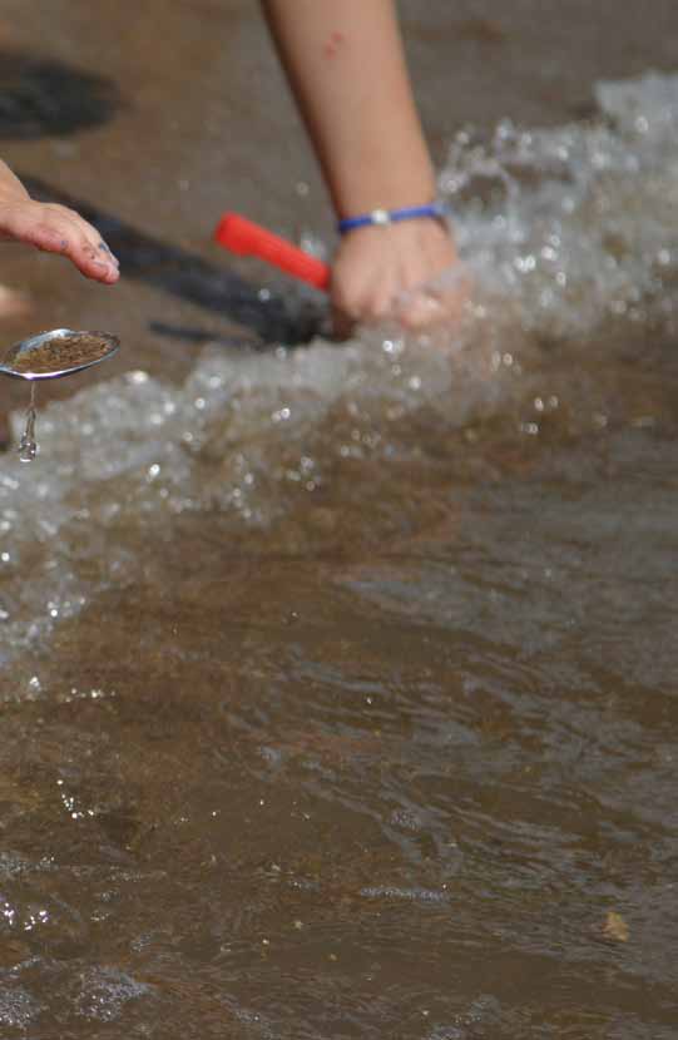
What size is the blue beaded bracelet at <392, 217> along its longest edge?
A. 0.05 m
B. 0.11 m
A
